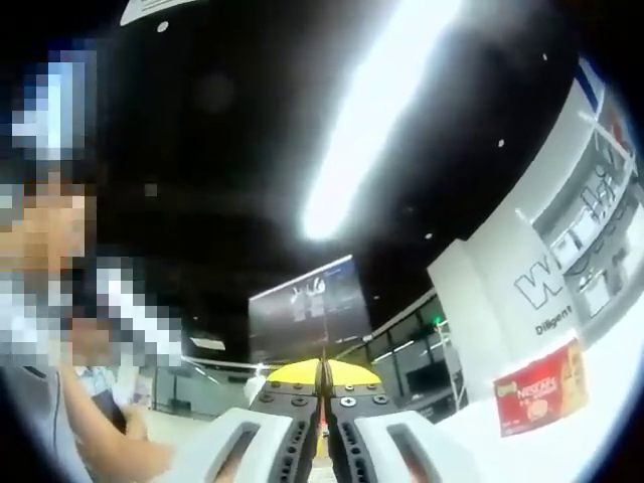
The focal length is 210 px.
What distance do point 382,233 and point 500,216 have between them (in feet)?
5.440

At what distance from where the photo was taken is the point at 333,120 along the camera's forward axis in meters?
1.476

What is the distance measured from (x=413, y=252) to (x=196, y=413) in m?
6.000

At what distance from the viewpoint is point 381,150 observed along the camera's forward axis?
170.0 centimetres

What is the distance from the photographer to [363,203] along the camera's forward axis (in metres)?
2.145

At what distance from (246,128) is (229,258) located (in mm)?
1611

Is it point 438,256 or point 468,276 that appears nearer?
point 468,276

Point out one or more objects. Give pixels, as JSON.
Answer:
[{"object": "pouch", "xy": [540, 390]}]

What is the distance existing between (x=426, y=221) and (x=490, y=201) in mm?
1006

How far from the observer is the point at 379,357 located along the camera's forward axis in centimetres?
446.6

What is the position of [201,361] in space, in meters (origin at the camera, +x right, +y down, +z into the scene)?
(-3.202, 2.676, 4.498)

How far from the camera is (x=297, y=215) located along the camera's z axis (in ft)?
7.135

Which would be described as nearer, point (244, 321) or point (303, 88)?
point (303, 88)

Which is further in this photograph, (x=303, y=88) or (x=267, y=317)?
(x=303, y=88)

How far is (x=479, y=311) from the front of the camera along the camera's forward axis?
1.997m

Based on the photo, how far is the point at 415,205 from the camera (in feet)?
7.092

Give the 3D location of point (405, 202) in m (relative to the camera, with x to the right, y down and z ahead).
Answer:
(0.889, -0.627, 2.132)

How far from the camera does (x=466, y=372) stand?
191.9 cm
